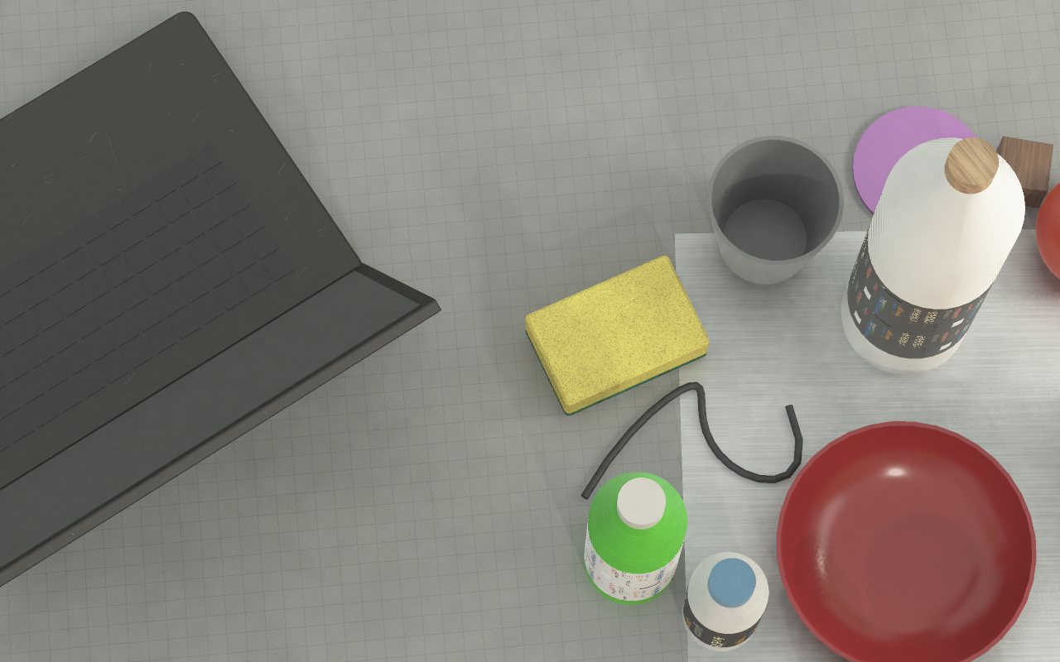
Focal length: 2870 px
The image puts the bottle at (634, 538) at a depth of 5.9 ft.
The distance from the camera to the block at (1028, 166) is 6.5 ft.
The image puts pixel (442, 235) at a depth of 6.6 ft.
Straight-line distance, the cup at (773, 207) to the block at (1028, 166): 0.6 ft.
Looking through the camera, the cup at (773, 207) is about 6.6 ft away.
